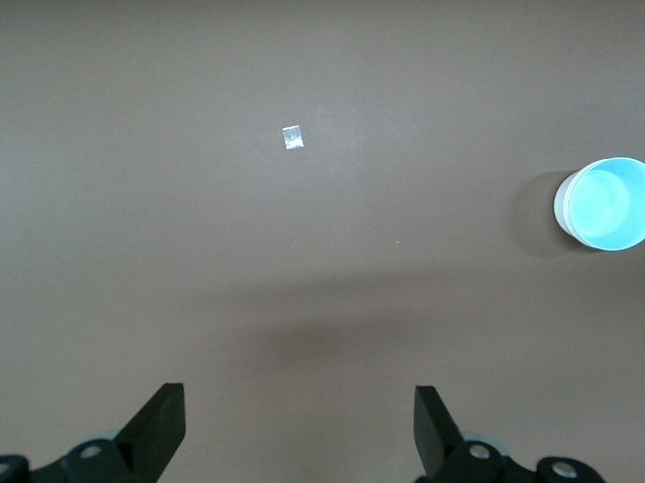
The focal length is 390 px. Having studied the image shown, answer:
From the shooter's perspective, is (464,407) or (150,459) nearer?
(150,459)

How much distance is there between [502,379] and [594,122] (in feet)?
1.282

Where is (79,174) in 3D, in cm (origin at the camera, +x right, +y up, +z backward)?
(-35.0, 10.1, -54.9)

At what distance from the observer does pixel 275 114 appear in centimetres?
53.8

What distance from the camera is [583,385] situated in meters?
0.582

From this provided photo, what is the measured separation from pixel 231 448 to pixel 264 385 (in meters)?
0.116

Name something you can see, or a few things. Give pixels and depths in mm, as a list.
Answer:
- white cup [562, 205]: 525 mm

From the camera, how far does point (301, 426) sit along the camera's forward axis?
0.592 metres

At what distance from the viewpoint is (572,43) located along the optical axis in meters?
0.525

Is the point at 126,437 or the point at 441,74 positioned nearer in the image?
the point at 126,437

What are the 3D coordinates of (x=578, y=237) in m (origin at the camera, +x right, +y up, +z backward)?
(0.342, 0.011, -0.524)

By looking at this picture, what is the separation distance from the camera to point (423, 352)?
1.893ft

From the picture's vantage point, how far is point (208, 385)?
586mm

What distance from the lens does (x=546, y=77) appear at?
531 millimetres

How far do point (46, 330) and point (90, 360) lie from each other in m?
0.077

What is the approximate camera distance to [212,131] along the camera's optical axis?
541 millimetres

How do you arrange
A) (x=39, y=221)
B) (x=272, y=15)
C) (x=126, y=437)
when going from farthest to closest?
(x=39, y=221), (x=272, y=15), (x=126, y=437)

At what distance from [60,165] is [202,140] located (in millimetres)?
205
